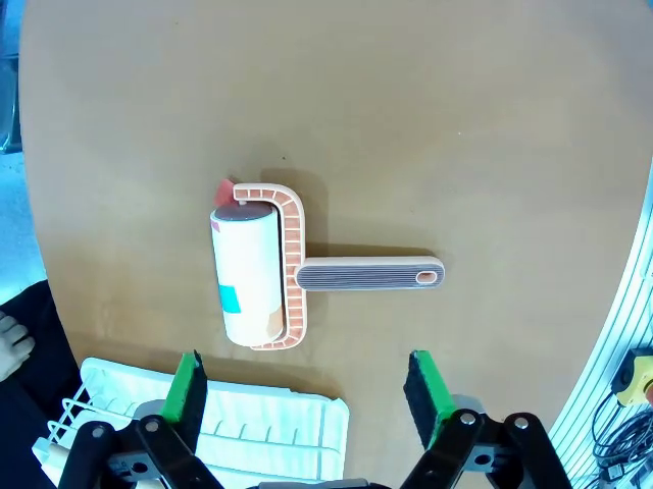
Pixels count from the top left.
- camera to the roller near (x=256, y=269) longer than camera to the point at (x=601, y=399)? Return a boolean.
= false
- How far from the camera would you say the table near (x=430, y=122) is? Report lengths in cm.
= 24.6
- What depth does the camera see the point at (x=360, y=55) at? Report lengths in cm.
= 23.1
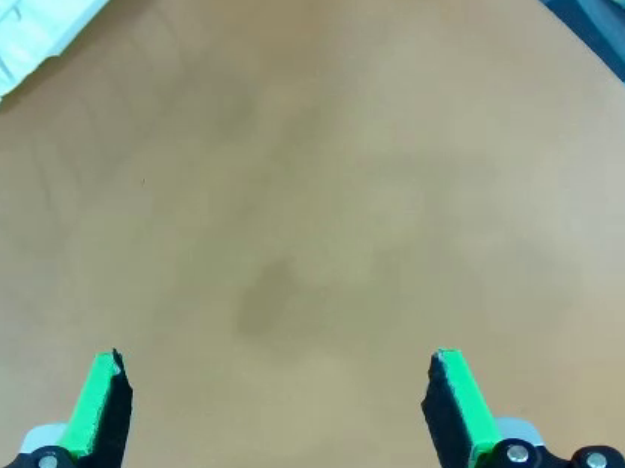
- How far from the camera would you say the point at (x=466, y=225) is? Report lengths in cm.
= 33.7
- What depth does the camera see the point at (x=504, y=72) at? Report lengths in cm.
= 35.6
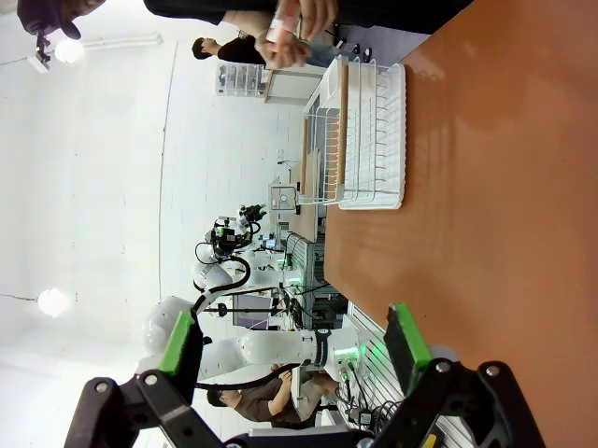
- How far from the camera would you say the point at (x=327, y=260) is? Report lengths in cm.
= 124.2
- What depth does the camera see the point at (x=333, y=167) at? Report lengths in cm.
= 123.8
